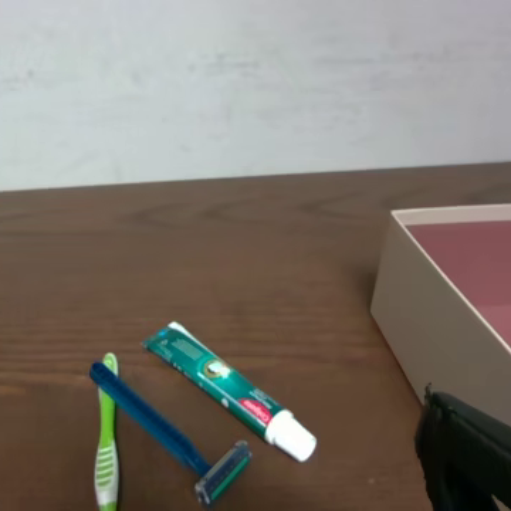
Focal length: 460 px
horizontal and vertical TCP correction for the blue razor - 17 mm right, 142 mm down
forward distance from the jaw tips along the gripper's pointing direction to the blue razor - 100 mm
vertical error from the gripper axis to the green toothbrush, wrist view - 139 mm down
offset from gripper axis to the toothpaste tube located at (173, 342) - 10 mm left, 130 mm down
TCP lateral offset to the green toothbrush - 44 mm left
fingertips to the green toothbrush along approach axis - 110 mm
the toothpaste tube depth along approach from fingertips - 201 mm
